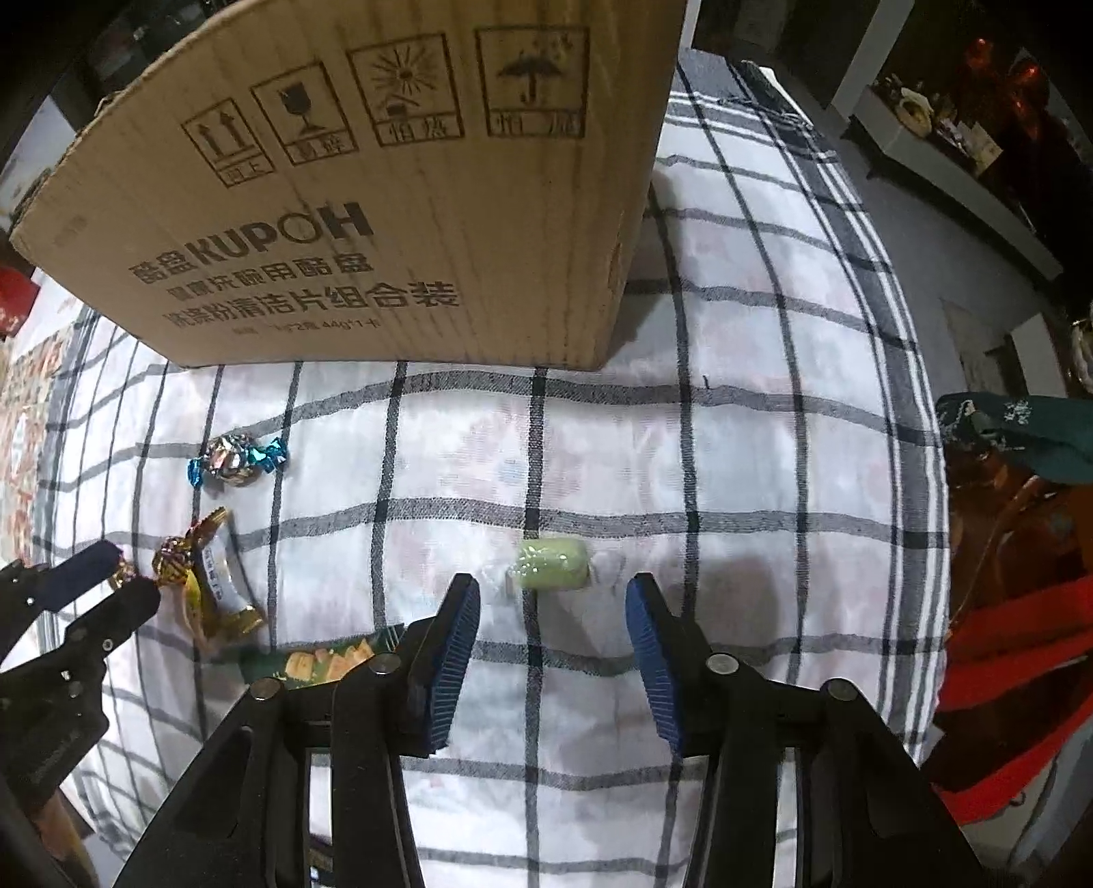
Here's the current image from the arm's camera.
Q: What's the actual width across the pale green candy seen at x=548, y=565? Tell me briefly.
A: About 2.6 cm across.
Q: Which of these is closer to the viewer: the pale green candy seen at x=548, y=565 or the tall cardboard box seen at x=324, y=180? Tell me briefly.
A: Should be the tall cardboard box.
